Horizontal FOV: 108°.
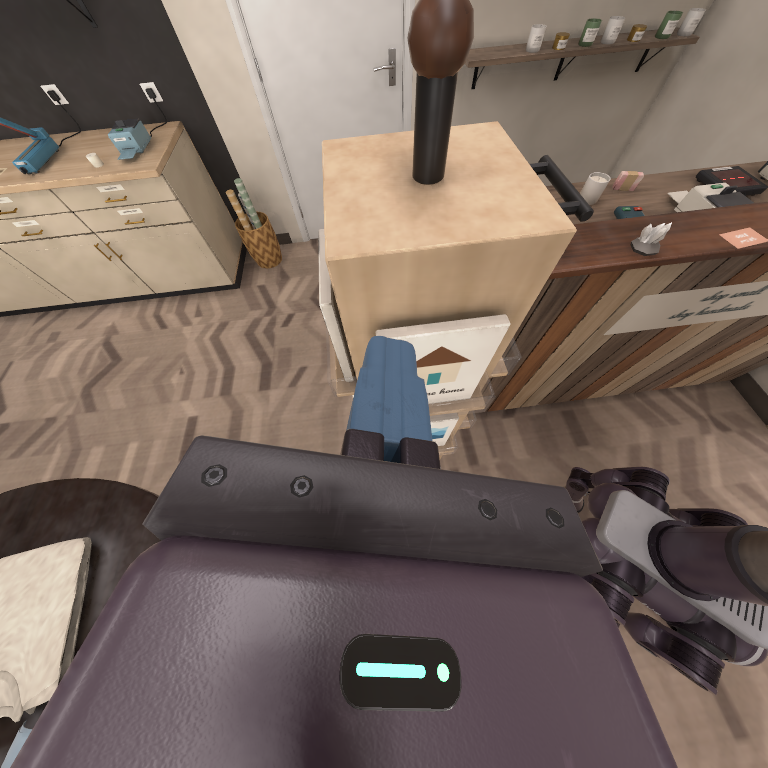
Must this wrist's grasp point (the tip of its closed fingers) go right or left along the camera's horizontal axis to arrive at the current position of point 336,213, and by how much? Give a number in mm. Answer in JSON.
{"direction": "left", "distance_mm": 33}

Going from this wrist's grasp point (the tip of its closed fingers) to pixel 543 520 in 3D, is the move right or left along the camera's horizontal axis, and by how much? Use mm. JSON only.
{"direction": "right", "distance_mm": 39}

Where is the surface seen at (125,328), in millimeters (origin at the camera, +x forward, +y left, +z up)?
(2105, 1965, 422)

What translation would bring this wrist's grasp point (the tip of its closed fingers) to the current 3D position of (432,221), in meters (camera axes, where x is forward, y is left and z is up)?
(0.052, -0.032, 0.101)

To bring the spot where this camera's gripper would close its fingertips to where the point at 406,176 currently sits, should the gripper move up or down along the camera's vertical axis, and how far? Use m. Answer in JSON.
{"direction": "up", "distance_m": 0.151}

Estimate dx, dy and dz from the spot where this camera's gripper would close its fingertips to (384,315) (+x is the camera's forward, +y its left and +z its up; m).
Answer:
(0.089, -0.001, 0.048)

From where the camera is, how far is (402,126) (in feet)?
6.182

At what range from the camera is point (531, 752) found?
40 millimetres

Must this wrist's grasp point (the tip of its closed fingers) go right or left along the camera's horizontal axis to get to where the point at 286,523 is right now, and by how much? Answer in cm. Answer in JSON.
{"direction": "left", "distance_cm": 1.9}

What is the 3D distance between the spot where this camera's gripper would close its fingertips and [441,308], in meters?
0.115

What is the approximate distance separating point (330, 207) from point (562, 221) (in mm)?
155

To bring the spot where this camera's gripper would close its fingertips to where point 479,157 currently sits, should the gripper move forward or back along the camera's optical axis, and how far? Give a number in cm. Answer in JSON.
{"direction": "forward", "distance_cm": 8.8}

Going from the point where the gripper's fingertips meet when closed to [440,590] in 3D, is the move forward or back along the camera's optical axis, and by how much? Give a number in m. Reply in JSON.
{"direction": "back", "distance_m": 0.080}

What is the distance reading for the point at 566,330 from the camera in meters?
0.993

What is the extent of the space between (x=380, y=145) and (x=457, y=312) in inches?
6.22

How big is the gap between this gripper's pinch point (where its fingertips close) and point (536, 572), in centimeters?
9.2

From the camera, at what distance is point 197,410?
1.753m

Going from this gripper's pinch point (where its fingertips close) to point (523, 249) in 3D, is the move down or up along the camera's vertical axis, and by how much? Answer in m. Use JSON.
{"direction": "up", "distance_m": 0.081}

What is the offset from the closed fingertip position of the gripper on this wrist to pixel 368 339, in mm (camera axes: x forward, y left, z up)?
(114, 14, 33)

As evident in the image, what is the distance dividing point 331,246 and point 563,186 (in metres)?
0.196
